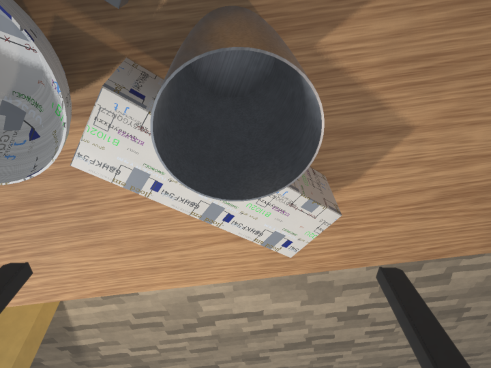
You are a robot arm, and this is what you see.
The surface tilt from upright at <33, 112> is 45 deg.
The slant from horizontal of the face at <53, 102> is 47 deg.
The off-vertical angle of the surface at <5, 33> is 90 deg.
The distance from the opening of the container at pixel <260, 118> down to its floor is 12.9 centimetres.
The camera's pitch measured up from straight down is 39 deg.
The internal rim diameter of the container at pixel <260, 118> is 7.9 centimetres.
